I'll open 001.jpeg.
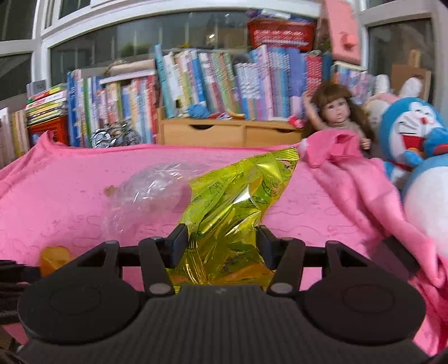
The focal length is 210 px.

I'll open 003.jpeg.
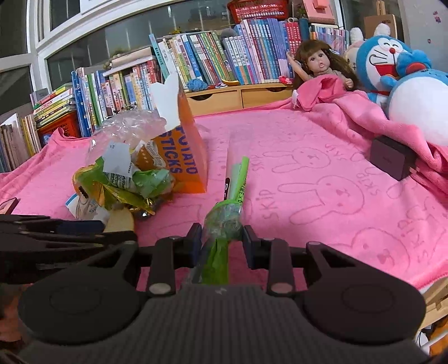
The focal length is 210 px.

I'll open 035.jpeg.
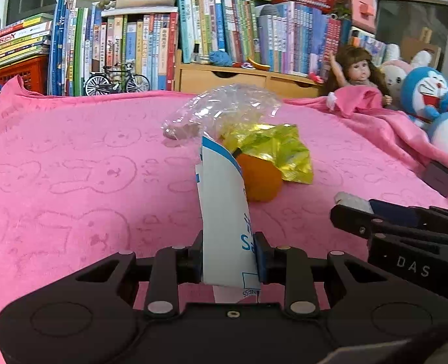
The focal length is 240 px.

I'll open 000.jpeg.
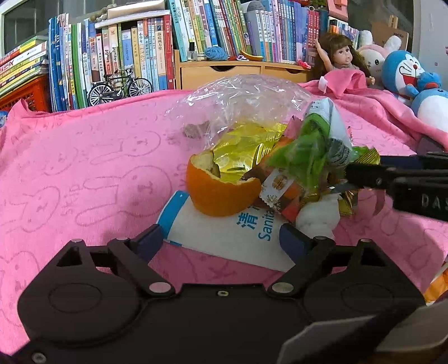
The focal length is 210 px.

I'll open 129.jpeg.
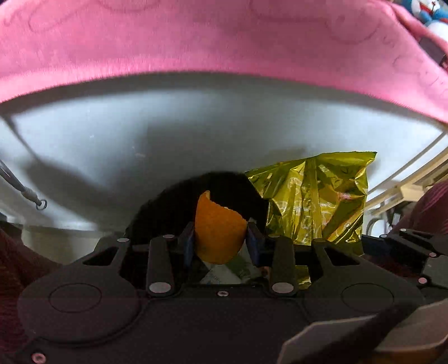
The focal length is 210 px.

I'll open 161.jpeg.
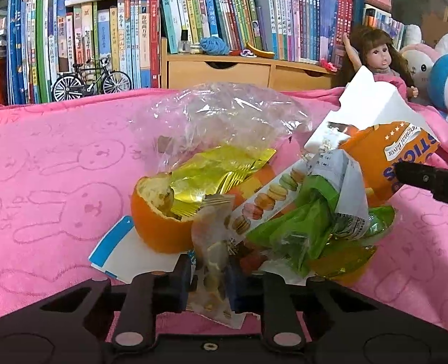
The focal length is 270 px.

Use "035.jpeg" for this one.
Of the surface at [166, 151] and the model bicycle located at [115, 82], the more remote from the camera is the model bicycle located at [115, 82].
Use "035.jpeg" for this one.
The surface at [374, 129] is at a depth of 44.7 cm.
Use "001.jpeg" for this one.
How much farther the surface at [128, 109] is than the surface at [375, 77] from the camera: 17.1 cm.
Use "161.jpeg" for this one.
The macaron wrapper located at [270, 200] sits 14.6 cm from the camera.
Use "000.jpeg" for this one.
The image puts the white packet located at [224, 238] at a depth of 15.5 cm.
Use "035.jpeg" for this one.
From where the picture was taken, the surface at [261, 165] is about 23.6 cm away.
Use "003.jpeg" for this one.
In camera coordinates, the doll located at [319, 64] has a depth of 45.2 cm.
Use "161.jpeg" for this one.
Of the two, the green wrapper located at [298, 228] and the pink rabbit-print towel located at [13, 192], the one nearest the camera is the green wrapper.
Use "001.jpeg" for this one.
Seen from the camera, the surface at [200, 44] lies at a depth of 71.4 cm.
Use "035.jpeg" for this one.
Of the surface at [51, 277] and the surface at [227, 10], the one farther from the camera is the surface at [227, 10].
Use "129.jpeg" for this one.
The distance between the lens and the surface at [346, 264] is 7.2 cm.
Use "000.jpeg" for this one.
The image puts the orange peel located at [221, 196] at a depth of 15.2 cm.
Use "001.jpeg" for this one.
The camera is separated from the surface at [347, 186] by 31.4 cm.
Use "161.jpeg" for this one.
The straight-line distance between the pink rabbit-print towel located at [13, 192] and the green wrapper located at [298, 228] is 27.5 cm.
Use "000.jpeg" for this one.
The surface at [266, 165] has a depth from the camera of 15.4 cm.
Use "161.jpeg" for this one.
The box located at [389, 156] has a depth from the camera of 17.8 cm.
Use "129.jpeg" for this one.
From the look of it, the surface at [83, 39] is 9.3 cm from the camera.
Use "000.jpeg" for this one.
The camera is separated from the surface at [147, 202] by 18.6 cm.
